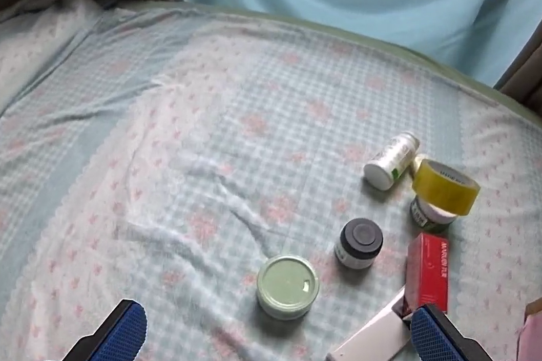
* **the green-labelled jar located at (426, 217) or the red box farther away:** green-labelled jar
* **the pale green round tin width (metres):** 0.07
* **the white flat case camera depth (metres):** 0.33
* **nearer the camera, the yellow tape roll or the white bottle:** yellow tape roll
